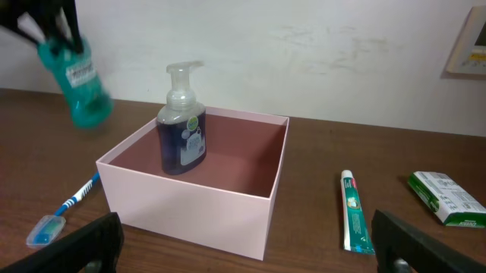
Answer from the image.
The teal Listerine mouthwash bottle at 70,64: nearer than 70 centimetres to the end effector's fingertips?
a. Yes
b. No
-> a. Yes
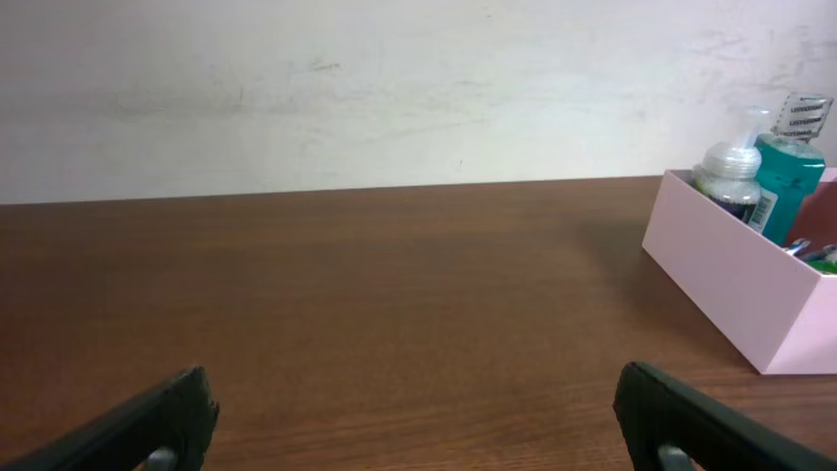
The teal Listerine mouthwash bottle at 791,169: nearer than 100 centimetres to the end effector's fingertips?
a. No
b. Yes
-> b. Yes
